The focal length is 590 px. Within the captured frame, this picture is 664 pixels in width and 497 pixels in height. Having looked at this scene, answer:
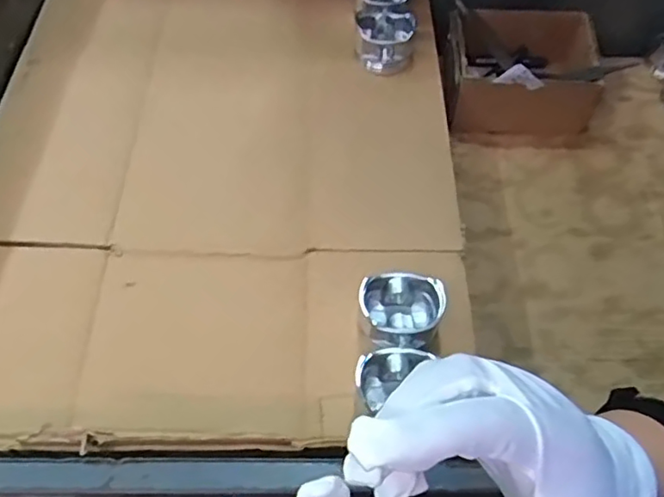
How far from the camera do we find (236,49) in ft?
2.569

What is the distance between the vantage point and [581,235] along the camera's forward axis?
0.766 meters

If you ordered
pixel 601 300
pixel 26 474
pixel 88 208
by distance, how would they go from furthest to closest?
pixel 601 300, pixel 88 208, pixel 26 474

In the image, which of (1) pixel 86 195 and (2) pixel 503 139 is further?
(2) pixel 503 139

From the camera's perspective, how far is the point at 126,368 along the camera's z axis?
52.6cm

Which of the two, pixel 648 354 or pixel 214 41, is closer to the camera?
pixel 648 354

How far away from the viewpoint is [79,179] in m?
0.649

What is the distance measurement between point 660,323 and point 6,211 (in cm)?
74.0

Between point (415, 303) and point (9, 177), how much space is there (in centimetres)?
44.8

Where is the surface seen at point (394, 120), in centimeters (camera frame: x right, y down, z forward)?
(7.5, -15.1, 72.3)

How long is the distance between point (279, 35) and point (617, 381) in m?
0.593

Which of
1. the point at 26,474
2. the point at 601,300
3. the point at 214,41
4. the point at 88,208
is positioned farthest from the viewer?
the point at 214,41

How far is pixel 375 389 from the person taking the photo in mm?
512

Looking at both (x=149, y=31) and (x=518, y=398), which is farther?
(x=149, y=31)

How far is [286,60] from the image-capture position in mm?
779

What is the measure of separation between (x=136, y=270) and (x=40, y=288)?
93 mm

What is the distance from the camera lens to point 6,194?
2.076 feet

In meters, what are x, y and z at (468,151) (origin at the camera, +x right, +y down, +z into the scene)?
(0.187, -0.129, 0.814)

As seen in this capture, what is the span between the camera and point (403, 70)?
75.4 centimetres

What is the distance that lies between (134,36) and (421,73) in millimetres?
366

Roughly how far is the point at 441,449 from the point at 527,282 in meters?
0.557

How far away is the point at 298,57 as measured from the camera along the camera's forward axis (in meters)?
0.780

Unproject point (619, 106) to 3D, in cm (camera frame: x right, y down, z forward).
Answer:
(41.7, -20.4, 86.8)
